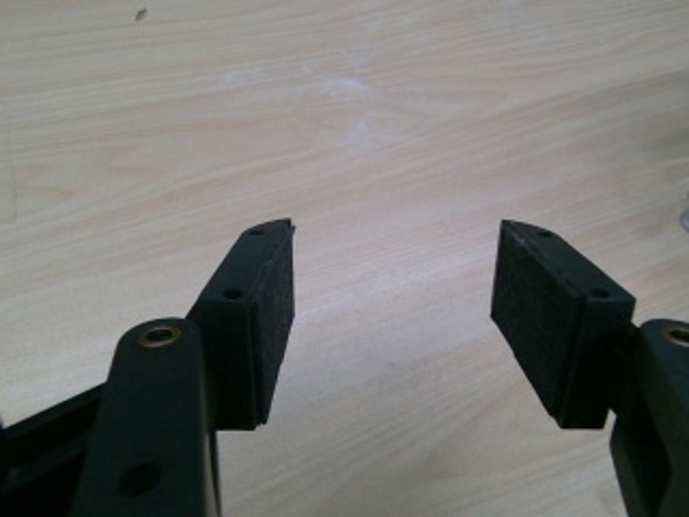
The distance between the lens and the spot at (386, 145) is 24.8 cm.
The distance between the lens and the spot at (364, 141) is 24.9 cm.
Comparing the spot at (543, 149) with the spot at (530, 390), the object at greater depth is the spot at (543, 149).
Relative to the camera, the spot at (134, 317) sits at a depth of 18.5 cm.
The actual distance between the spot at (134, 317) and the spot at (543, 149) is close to 22.0 cm.
